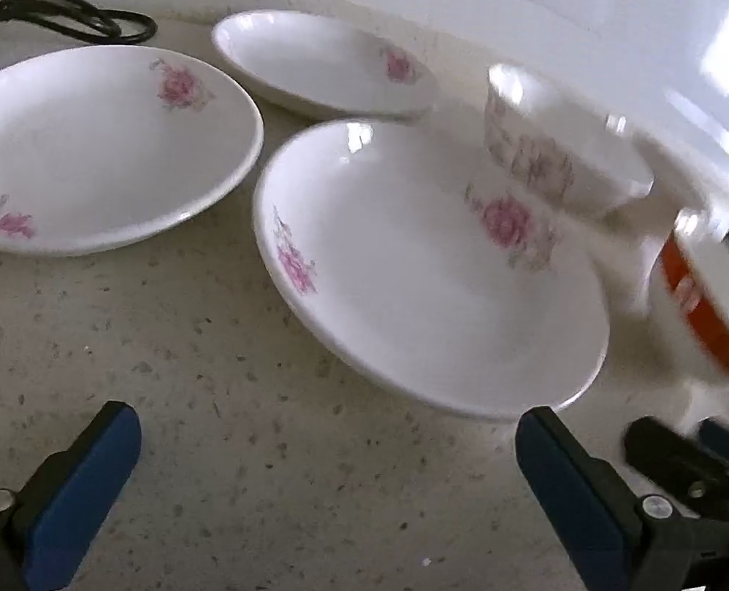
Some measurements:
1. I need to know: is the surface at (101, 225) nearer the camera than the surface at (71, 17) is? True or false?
true
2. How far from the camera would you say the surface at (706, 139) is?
0.512 m
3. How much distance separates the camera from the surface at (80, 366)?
0.127 m
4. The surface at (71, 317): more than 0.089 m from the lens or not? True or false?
true
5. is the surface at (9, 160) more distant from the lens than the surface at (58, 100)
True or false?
false
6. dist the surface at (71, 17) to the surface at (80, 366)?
0.267 m
